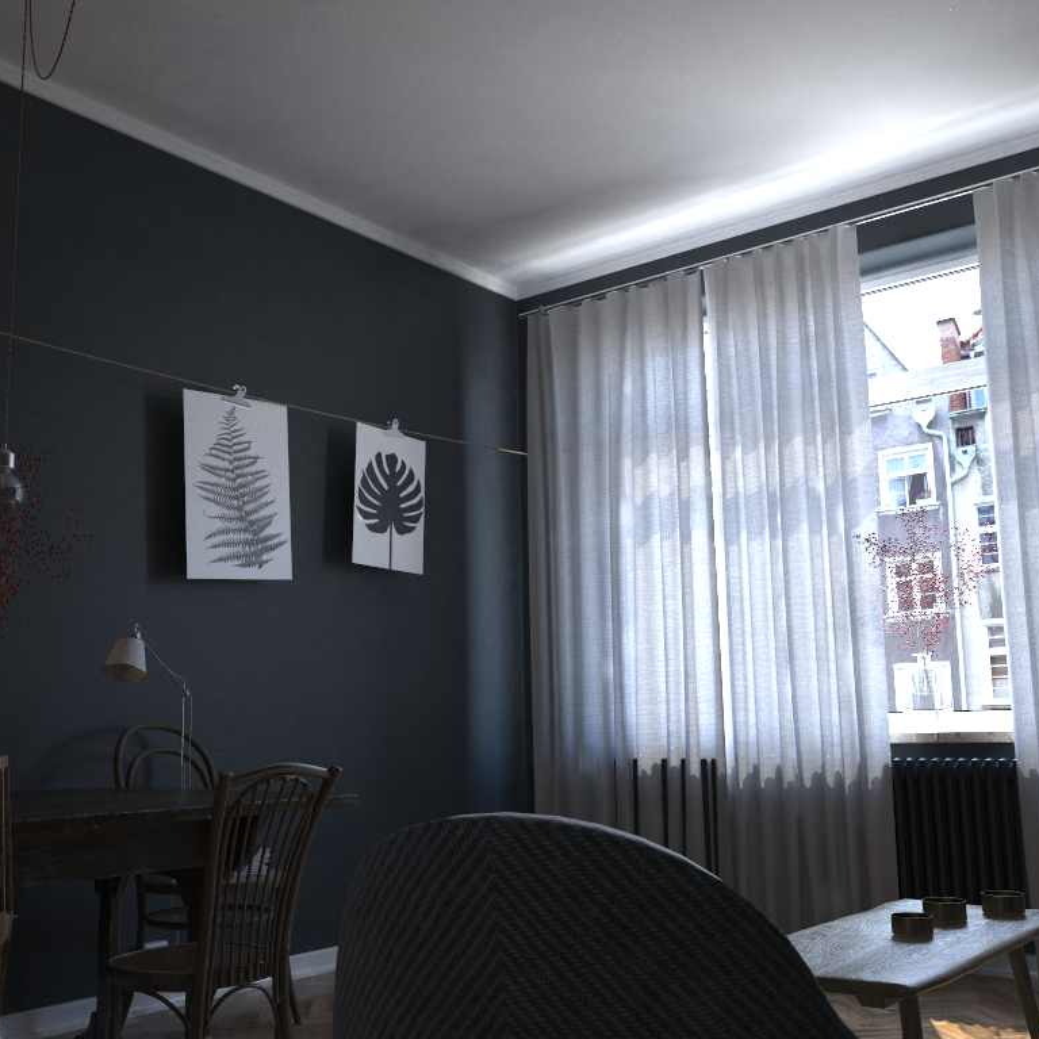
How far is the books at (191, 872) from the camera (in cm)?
365.3
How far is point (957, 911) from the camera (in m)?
2.000
